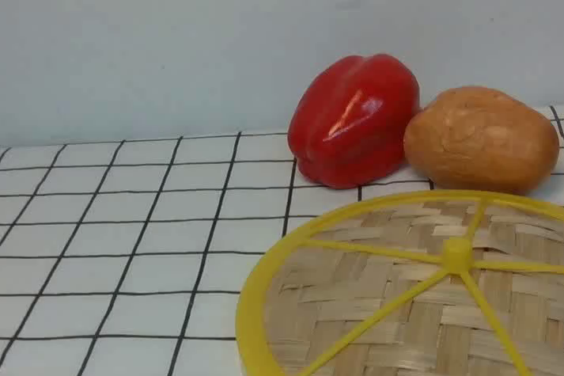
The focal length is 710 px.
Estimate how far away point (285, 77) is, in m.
0.545
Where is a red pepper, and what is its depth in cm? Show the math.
Location: (356, 111)
Edge pixels: (333, 187), (372, 56)
Apparent span = √((372 - 333)² + (187 - 56)²) = 137 px
Actual span ≈ 9.0 cm
Distance = focal length × actual span / apparent span = 710 × 9.0 / 137 = 46.6 cm
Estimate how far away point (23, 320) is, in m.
0.393
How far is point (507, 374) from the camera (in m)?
0.293
